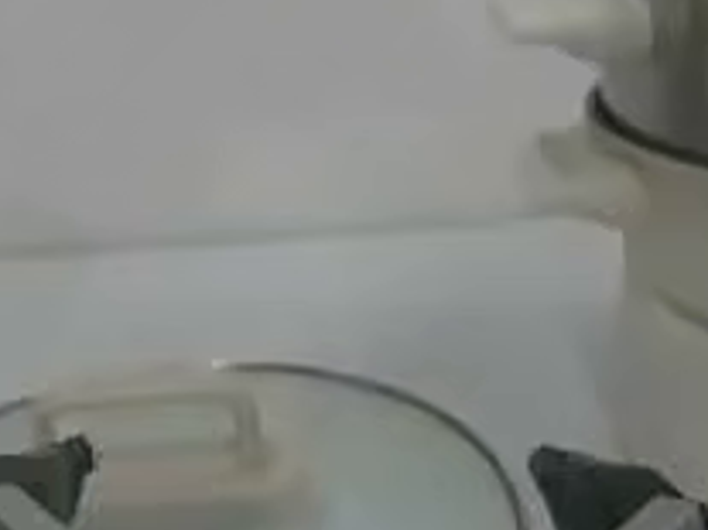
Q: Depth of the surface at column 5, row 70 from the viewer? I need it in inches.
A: 28.5
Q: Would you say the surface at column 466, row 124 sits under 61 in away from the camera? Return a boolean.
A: true
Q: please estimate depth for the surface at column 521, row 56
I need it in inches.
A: 28.2
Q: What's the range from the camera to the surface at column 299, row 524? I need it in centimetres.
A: 46.2
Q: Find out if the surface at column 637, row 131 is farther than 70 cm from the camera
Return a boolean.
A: false
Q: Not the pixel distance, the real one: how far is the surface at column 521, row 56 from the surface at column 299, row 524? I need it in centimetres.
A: 37.1
